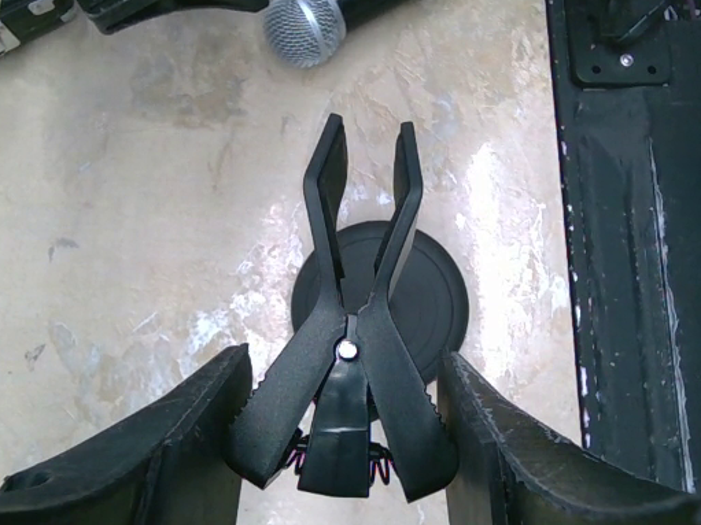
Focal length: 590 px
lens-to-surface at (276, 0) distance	37.8 cm
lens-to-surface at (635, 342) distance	37.6 cm
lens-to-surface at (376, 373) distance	11.8 cm
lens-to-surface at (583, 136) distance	40.5 cm
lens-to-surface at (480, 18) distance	42.6 cm
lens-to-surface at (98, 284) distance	38.6 cm
